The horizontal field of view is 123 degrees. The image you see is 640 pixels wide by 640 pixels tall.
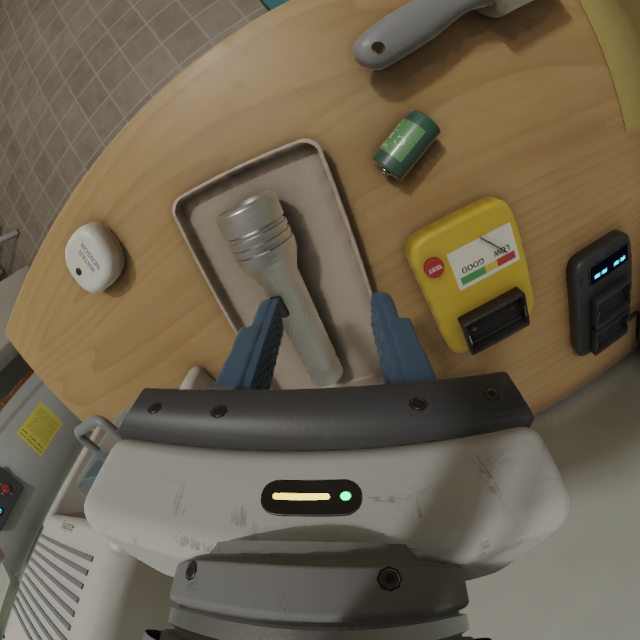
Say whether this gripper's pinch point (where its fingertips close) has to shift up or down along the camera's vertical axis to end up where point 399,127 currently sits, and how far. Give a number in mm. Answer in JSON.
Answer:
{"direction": "up", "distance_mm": 122}

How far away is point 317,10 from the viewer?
0.131 meters

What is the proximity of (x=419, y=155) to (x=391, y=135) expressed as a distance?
0.075 ft

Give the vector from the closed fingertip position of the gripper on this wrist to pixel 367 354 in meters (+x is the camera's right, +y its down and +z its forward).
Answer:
(0.041, 0.037, 0.110)

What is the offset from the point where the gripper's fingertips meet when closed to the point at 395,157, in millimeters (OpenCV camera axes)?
(45, -100, 4)

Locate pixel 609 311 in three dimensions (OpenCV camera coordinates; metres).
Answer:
(0.318, -0.009, 0.218)

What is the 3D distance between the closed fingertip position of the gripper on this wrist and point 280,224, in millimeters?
66

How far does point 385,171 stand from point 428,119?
0.156 ft

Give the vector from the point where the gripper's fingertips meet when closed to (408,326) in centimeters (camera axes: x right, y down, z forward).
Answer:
(3.4, 0.7, -4.0)

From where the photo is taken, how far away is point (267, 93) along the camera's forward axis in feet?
0.548

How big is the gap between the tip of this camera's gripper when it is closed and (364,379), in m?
0.142

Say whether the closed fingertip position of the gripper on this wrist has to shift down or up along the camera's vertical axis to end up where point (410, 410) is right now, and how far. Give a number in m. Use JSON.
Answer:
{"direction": "down", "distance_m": 0.026}

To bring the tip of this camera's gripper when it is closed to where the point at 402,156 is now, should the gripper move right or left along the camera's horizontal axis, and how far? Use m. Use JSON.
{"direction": "right", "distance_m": 0.050}

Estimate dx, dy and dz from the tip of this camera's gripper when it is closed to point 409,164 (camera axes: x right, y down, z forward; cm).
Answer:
(5.6, -9.8, 0.9)

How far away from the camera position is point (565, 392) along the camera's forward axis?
0.308m

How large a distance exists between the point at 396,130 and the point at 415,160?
0.079 feet

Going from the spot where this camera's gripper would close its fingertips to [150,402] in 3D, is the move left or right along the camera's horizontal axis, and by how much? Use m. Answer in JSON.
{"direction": "left", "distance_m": 0.053}

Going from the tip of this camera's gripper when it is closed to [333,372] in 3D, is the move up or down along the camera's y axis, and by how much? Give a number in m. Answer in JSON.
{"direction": "down", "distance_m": 0.049}

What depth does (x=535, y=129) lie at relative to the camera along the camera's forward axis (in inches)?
6.43

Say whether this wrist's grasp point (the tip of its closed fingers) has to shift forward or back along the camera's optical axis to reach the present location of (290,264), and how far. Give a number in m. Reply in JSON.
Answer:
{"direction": "forward", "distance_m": 0.033}
